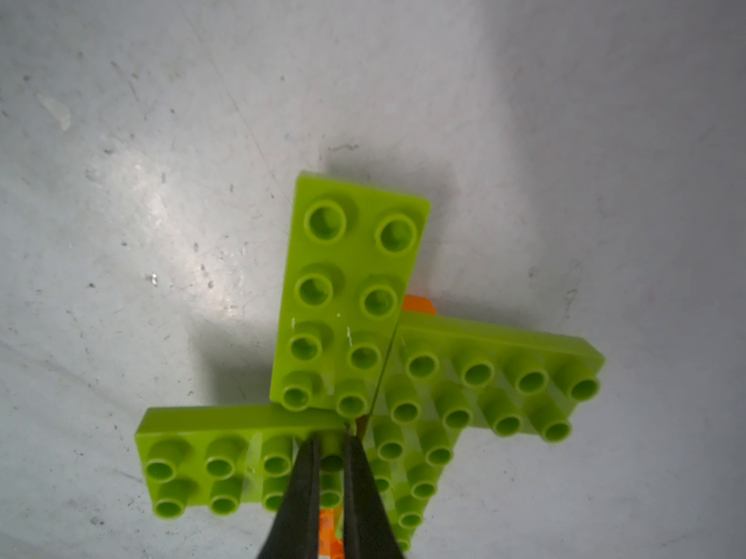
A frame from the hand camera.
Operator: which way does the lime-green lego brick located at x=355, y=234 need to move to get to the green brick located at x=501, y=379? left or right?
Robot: right
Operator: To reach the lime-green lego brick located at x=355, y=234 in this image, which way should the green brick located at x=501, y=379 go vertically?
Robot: up
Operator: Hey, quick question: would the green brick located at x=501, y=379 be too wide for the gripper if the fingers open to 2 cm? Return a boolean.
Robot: True
